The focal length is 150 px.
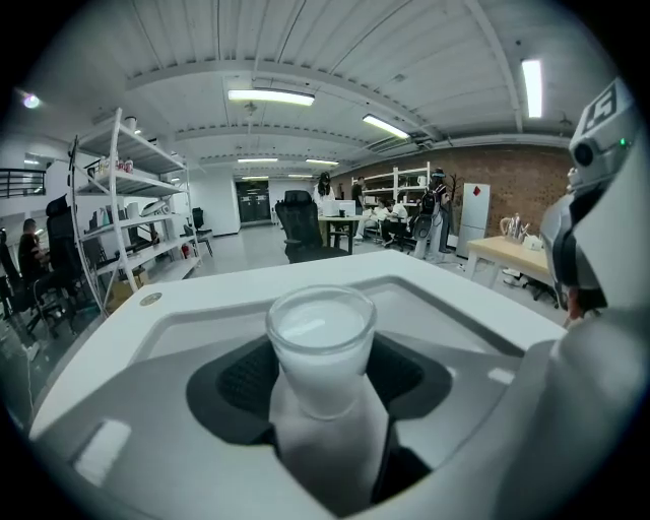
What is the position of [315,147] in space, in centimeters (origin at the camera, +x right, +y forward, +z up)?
(-22.2, 323.5, 269.8)

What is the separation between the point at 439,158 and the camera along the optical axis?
2.228m

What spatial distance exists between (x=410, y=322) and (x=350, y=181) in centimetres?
443.8

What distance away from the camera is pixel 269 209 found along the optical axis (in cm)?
468.8

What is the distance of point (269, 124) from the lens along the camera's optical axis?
2.055 metres

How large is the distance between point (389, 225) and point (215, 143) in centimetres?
380.2

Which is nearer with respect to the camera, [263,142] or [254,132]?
[254,132]

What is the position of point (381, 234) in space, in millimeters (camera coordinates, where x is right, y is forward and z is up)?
(1012, 2618, 444)

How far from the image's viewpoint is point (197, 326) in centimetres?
11.2

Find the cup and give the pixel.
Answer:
(319, 340)

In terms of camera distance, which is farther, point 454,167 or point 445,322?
point 454,167

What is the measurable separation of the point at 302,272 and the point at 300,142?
374.9 centimetres

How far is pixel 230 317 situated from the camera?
5.10 inches

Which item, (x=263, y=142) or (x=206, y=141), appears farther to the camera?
(x=263, y=142)

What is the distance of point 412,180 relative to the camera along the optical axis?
8.834ft

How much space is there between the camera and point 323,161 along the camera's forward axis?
3546 mm

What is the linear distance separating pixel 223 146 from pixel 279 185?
1.855 m

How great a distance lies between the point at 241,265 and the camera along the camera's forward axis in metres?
2.019
